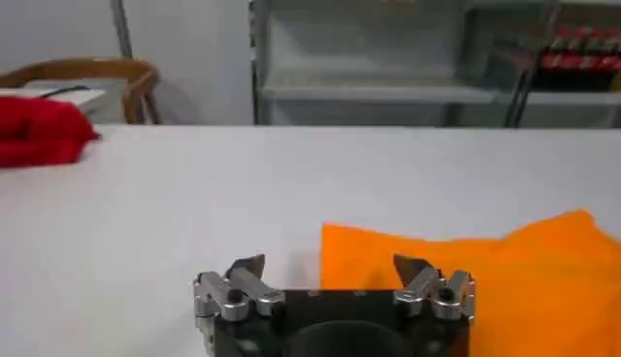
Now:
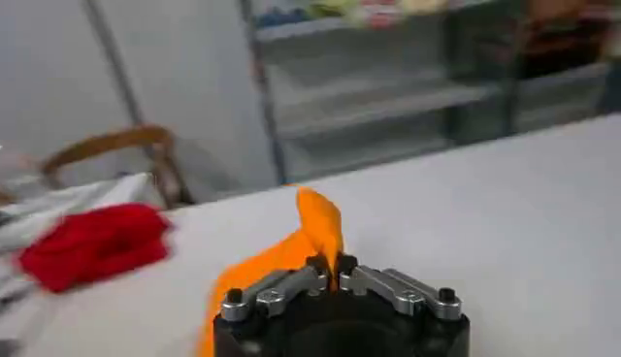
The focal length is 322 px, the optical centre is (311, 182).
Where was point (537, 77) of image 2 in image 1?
[546, 93]
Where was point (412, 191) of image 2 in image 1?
[379, 154]
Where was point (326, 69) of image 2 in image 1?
[333, 40]
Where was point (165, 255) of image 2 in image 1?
[77, 161]
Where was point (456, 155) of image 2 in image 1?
[439, 134]
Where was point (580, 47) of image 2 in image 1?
[597, 72]
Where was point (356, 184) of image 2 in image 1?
[320, 138]
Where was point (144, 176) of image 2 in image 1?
[102, 93]
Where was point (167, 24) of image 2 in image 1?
out of view
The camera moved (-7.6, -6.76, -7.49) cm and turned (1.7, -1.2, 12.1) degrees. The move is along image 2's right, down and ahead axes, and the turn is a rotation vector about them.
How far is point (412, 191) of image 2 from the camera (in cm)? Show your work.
In image 1: (379, 154)
Lens distortion: small
With the camera's turn undone = (379, 154) rotated by (-1.7, 1.2, -12.1) degrees = (379, 149)
Shift in y = 149 − 191 = -42 px
Pixels from centre = 149 − 182 = -33 px
Depth = (focal length × move down − pixels from centre × move ahead) ÷ shift = (322 × (-6.76) − (-33) × (-7.49)) ÷ (-42) = (-2176.72 − 247.17) ÷ (-42) = -2423.89 ÷ (-42) = 57.7 cm
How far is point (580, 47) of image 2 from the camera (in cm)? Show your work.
In image 1: (597, 72)
Lens distortion: small
With the camera's turn undone = (597, 72) rotated by (-1.7, 1.2, -12.1) degrees = (577, 22)
Shift in y = 22 − 47 = -25 px
Pixels from centre = 22 − 182 = -160 px
Depth = (focal length × move down − pixels from centre × move ahead) ÷ shift = (322 × (-6.76) − (-160) × (-7.49)) ÷ (-25) = (-2176.72 − 1198.4) ÷ (-25) = -3375.12 ÷ (-25) = 135.0 cm
